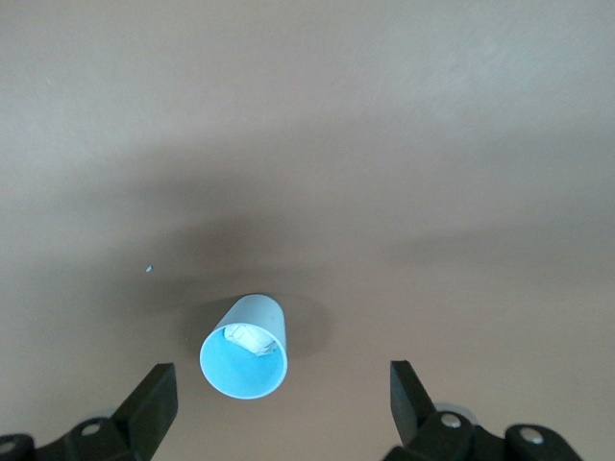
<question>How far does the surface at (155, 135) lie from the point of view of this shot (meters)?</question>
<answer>Somewhere near 0.351 meters.</answer>
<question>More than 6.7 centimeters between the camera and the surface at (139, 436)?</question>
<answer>Yes</answer>
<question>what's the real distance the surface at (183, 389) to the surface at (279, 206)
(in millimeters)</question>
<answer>The distance is about 248 millimeters.</answer>
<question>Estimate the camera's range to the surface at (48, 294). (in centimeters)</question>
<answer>I'd estimate 40.1 centimeters.</answer>
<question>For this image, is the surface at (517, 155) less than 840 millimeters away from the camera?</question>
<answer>Yes</answer>
